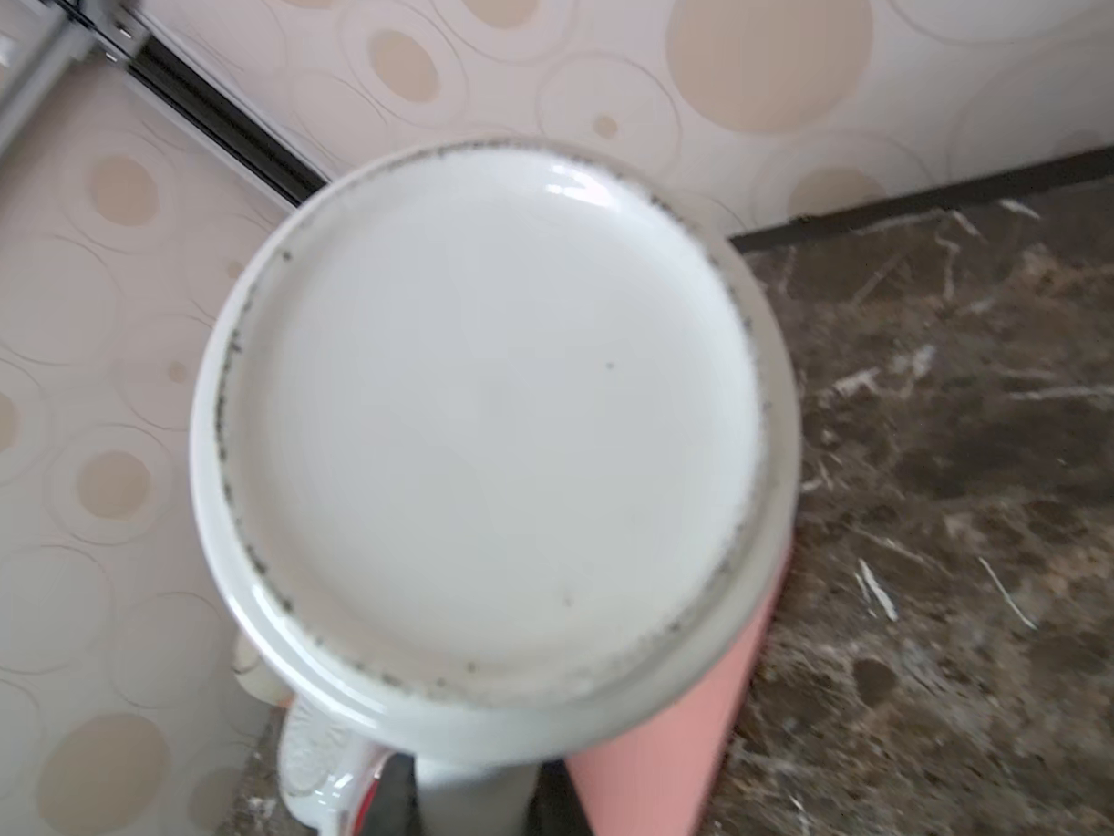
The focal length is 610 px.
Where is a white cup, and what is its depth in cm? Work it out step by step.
Pixel: (499, 402)
Edge pixels: (318, 706), (666, 198)
Apparent size = sqrt((666 - 318)^2 + (706 - 198)^2) = 616 px
Actual size: about 7.4 cm
Distance = focal length * actual size / apparent size = 610 * 7.4 / 616 = 7.3 cm
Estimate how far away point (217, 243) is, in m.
0.607
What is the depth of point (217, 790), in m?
0.620
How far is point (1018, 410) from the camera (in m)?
0.248
